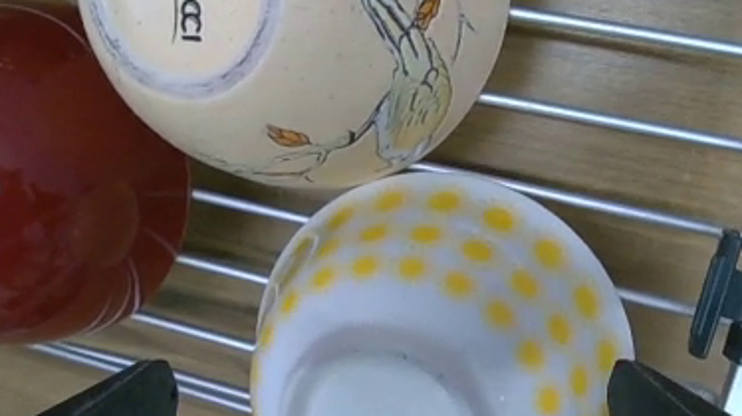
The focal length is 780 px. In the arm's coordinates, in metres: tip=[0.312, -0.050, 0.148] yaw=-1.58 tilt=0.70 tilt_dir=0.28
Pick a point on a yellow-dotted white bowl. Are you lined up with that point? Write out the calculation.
Yellow-dotted white bowl: at (445, 333)
Where the gripper would land, going straight down: (435, 327)
Error right in the image ≈ 0.002 m
Error up in the image ≈ -0.002 m
Image right, in the arm's axes = (cos(yaw), sin(yaw)) = (cos(-1.58), sin(-1.58)) = (-0.009, -1.000)
Image up, in the arm's axes = (-sin(yaw), cos(yaw)) = (1.000, -0.009)
Move = error right · image right + error up · image up = 0.002 · (-0.009, -1.000) + (-0.002) · (1.000, -0.009) = (-0.002, -0.002) m
Target = tip + move = (0.312, -0.050) + (-0.002, -0.002) = (0.310, -0.052) m
Distance to move = √((-0.002)² + (-0.002)²) = 0.003 m
Lined up (within 0.02 m)? 0.003 < 0.02, so yes
